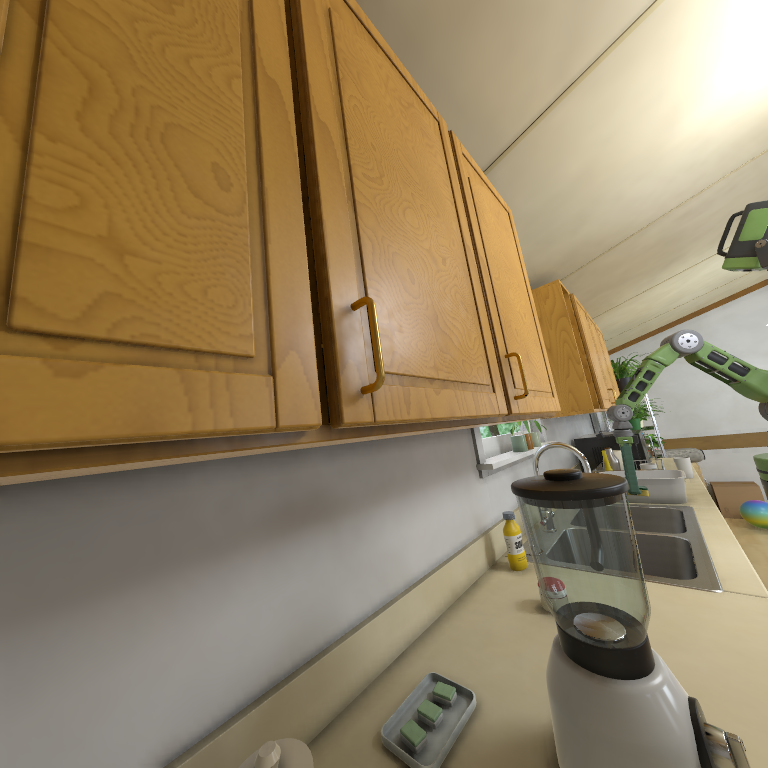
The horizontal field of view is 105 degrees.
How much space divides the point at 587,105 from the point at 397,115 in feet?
2.90

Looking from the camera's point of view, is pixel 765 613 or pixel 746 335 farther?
pixel 746 335

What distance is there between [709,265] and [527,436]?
2761 millimetres

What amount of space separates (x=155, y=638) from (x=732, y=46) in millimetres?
2086

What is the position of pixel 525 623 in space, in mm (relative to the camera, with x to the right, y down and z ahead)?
(331, 561, 688)

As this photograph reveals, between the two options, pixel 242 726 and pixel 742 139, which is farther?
pixel 742 139

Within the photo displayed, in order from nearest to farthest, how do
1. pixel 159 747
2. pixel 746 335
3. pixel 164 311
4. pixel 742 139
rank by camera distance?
pixel 164 311 → pixel 159 747 → pixel 742 139 → pixel 746 335

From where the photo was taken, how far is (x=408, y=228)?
48.8 cm

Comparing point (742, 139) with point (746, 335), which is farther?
point (746, 335)

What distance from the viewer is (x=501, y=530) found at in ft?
3.62

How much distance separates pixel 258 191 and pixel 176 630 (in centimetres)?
56.2

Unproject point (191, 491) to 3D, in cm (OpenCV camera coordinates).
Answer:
(-29.5, 16.5, 45.0)

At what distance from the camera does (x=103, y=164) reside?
0.646 ft

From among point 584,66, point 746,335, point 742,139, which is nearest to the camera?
point 584,66

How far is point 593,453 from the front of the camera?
214.4 cm

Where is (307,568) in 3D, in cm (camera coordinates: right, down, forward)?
(-14.4, 34.7, 55.3)

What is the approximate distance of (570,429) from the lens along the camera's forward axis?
236.6 cm

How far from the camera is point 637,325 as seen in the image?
144.46 inches

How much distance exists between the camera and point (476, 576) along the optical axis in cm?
91.6

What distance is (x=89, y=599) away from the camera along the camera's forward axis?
35.2cm

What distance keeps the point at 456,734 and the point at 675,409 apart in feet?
17.09

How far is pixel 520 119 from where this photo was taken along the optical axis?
956 mm

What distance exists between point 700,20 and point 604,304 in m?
2.15
